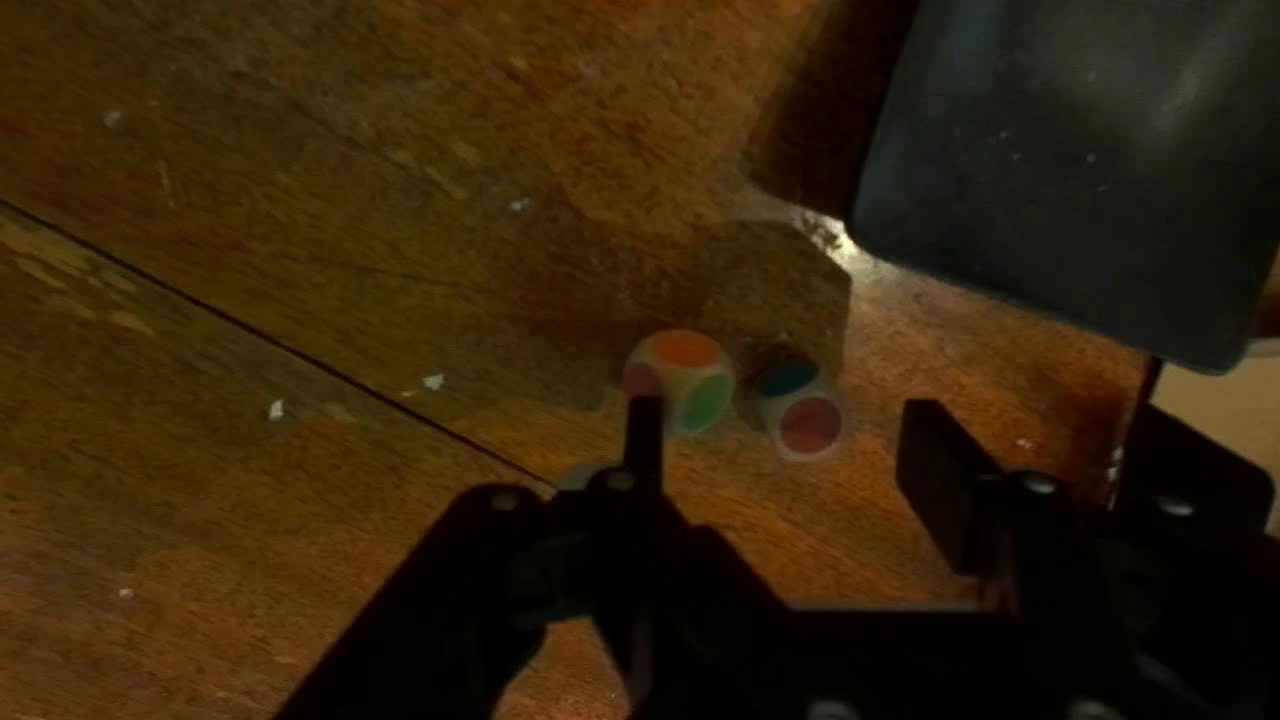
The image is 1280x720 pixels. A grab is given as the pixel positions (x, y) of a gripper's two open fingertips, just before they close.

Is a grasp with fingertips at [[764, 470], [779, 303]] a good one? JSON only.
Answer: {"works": true}

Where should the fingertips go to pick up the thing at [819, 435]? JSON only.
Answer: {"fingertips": [[774, 467], [800, 305]]}

